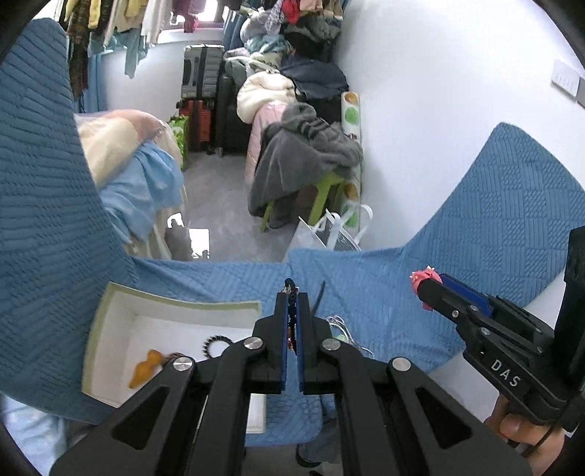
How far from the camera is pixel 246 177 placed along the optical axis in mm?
1358

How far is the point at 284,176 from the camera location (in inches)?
32.95

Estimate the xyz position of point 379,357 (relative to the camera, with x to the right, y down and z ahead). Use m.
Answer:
(0.175, 0.236, 0.384)

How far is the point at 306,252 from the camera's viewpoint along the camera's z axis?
20.85 inches

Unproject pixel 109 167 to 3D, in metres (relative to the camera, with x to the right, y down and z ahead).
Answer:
(-0.370, -0.145, 0.331)

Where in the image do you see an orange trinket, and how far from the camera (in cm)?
(145, 371), 25.6 cm

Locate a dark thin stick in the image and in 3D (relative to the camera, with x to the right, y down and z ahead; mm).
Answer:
(319, 296), at (55, 120, 451)

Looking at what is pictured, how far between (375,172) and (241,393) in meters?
1.002

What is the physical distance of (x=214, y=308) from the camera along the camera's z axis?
11.47 inches

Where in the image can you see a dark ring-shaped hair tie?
(216, 344)

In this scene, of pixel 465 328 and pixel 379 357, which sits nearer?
pixel 465 328

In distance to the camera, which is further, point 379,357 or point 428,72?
point 428,72

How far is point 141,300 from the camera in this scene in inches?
11.12

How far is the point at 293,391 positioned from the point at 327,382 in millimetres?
319

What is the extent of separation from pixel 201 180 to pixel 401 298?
130.1 centimetres

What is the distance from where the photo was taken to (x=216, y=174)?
141.2 centimetres

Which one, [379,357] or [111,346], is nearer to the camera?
[111,346]

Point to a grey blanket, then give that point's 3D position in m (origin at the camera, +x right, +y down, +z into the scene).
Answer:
[304,155], at (0.042, -0.292, 0.772)

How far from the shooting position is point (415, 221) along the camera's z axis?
2.307 feet

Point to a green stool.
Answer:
[326, 192]

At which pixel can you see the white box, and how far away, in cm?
(108, 329), 23.7 cm

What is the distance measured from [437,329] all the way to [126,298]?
0.667 meters

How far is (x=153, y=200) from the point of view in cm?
58.0
